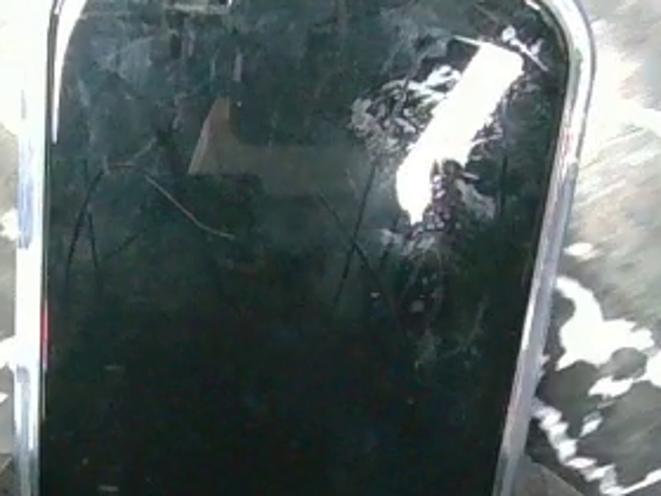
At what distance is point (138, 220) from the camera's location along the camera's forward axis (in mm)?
133

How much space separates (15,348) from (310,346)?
4.8 cm

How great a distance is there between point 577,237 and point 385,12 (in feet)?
0.143

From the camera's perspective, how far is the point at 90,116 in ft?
0.430

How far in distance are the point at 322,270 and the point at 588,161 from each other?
4.2 cm

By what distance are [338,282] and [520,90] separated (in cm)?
3.7

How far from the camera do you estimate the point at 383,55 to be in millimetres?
132

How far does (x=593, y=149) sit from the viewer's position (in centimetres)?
13.9

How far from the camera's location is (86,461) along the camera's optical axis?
13.9 cm

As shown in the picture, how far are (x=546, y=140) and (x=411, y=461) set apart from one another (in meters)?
0.051

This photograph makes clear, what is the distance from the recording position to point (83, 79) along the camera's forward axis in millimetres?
130

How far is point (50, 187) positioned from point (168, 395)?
0.035 m

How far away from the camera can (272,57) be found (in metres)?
0.131

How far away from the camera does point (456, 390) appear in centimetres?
14.0

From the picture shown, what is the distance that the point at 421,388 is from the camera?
14.0cm

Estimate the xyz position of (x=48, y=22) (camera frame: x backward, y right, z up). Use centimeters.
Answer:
(-13.0, -3.9, 3.1)

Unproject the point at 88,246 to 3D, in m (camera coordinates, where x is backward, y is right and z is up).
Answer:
(-0.134, -0.035, 0.000)

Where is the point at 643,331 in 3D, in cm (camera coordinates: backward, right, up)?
(-14.5, 4.8, -1.3)
